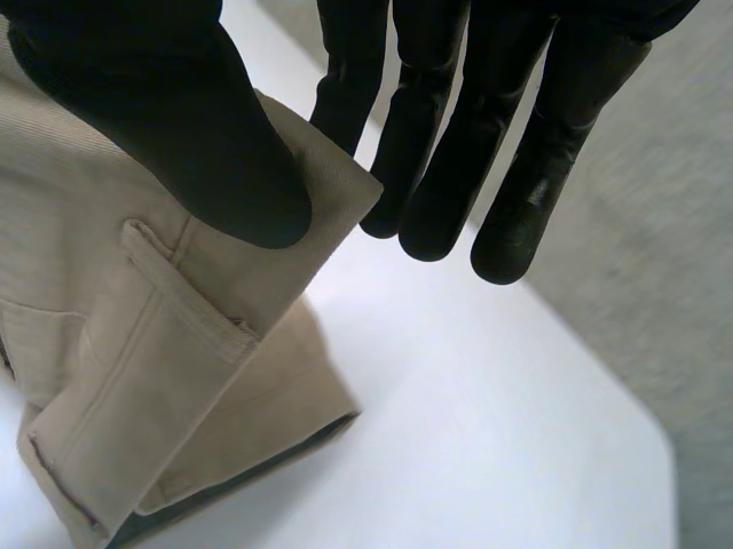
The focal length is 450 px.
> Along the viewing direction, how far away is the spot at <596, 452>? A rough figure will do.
52 centimeters
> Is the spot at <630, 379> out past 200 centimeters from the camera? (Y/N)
N
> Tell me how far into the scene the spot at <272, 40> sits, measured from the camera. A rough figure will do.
79 centimeters
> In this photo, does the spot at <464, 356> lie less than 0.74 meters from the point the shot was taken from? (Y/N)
Y
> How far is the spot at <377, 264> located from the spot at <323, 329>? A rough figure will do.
13 centimeters
